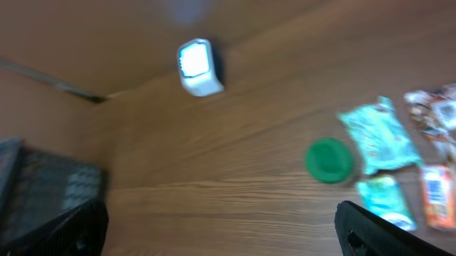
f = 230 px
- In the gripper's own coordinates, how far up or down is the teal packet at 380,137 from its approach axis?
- 9.1 cm down
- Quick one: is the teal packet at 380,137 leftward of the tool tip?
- No
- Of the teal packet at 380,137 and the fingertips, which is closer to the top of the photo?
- The teal packet at 380,137
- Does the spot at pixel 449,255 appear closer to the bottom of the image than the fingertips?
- Yes
